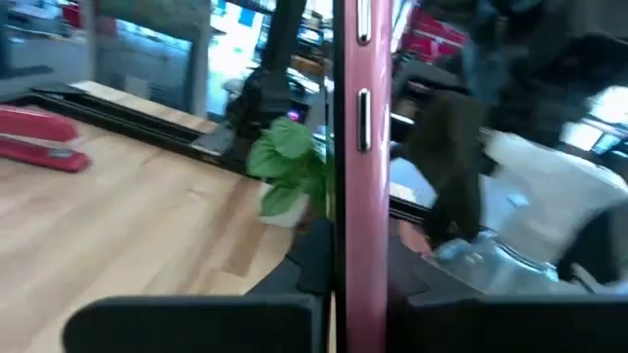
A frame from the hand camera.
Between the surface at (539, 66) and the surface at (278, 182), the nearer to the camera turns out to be the surface at (539, 66).
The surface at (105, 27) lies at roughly 1217 millimetres from the camera.
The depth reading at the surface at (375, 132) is 63 millimetres.
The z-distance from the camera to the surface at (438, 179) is 198 millimetres.
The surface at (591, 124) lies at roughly 213 millimetres from the camera.
